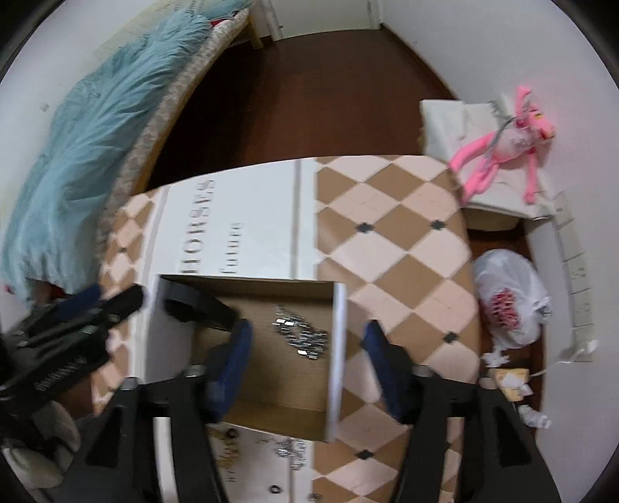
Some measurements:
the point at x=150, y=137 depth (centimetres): 46.8
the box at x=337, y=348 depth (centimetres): 14.9
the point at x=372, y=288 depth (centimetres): 22.5
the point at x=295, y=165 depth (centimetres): 28.9
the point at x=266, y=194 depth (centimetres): 28.3
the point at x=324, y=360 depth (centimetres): 21.1
